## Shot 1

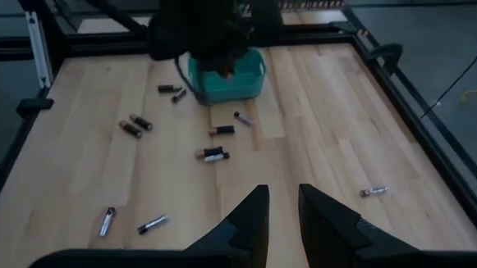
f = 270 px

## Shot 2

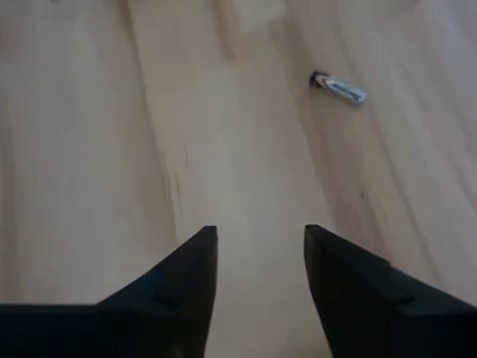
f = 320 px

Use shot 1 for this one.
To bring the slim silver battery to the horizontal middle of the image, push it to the right.
